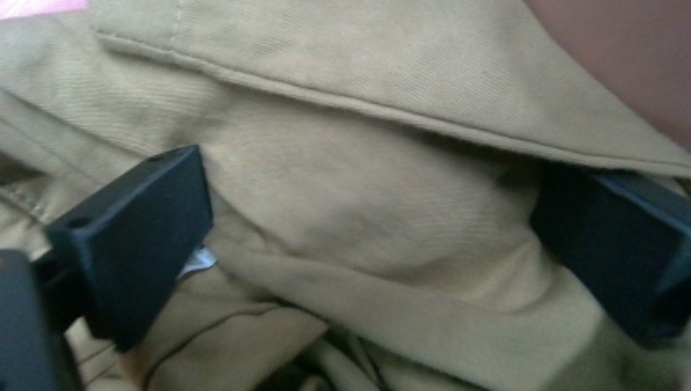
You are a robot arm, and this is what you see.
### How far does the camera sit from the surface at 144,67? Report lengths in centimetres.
7.7 cm

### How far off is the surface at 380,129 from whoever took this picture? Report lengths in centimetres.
7.8 cm

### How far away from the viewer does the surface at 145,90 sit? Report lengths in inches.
3.0 in

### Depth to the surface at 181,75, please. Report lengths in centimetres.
7.6 cm

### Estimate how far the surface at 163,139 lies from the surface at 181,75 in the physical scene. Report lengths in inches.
0.6 in

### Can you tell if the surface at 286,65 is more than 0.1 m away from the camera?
No

